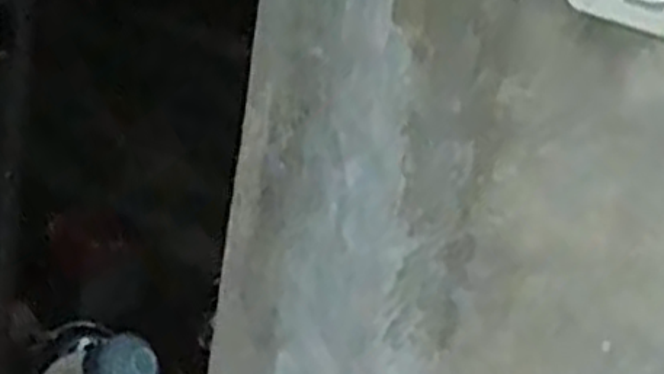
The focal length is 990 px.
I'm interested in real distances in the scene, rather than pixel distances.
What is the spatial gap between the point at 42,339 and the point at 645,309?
2.284m

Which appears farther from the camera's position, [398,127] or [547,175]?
[398,127]

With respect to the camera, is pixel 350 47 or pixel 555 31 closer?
pixel 555 31

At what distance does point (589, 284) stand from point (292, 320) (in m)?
0.304

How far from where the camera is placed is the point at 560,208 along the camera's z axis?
1.898 feet

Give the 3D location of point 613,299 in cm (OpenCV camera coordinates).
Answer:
(15.2, 6.0, 55.8)

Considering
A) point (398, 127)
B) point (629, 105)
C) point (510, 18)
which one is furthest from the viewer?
point (398, 127)

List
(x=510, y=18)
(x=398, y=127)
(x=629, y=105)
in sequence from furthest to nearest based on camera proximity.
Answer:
1. (x=398, y=127)
2. (x=510, y=18)
3. (x=629, y=105)

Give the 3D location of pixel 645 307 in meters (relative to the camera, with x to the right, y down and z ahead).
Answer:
(0.164, 0.063, 0.542)

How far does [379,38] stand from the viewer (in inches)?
27.23

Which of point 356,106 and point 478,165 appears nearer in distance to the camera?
point 478,165

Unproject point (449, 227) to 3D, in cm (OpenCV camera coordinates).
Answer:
(7.6, 2.6, 65.5)

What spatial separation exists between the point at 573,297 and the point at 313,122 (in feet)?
0.877

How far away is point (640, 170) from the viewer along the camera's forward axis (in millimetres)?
534

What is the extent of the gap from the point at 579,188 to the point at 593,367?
9.9cm

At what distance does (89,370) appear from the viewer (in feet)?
8.000

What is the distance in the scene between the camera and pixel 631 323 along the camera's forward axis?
550 mm

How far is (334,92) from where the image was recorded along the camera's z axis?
740 millimetres

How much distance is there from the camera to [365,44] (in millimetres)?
705

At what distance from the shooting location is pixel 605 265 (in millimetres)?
560

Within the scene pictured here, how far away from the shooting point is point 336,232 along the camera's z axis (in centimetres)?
75.3

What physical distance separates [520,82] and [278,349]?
1.148 feet

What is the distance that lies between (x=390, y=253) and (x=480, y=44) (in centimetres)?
16.9
